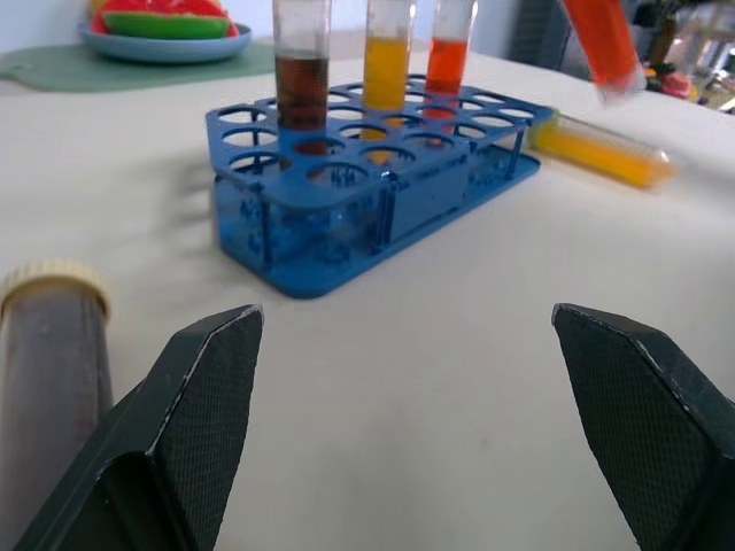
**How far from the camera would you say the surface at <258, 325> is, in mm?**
Approximately 100 mm

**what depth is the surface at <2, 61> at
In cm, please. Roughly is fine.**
Approximately 49 cm

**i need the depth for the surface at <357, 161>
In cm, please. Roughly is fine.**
Approximately 22 cm

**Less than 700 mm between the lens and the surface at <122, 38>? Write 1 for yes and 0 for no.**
1

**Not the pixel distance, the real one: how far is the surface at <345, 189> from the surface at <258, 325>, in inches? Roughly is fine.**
Approximately 4 in

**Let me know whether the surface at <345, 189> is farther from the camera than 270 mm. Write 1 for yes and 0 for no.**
0

